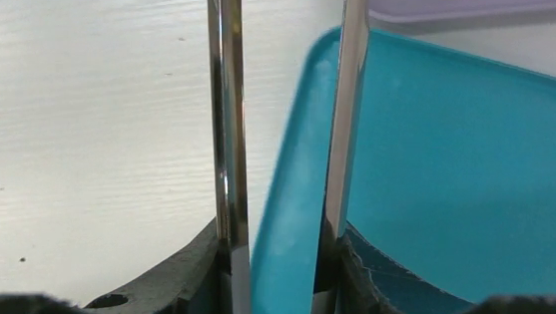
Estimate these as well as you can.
- What is the Euclidean distance between the spot at (390, 268) and the spot at (251, 114) in centimeters? Answer in JSON.
- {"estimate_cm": 16.1}
- Depth of the spot at (390, 268) from the viewer in centimeters? Answer in JSON.
- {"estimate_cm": 9.2}
- How distant is the spot at (185, 43) from the spot at (60, 164) in centimeters? Answer in JSON.
- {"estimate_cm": 10.7}
- What's the z-distance of the spot at (547, 75) from the camera in centimeters? Answer in JSON.
- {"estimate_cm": 21.5}
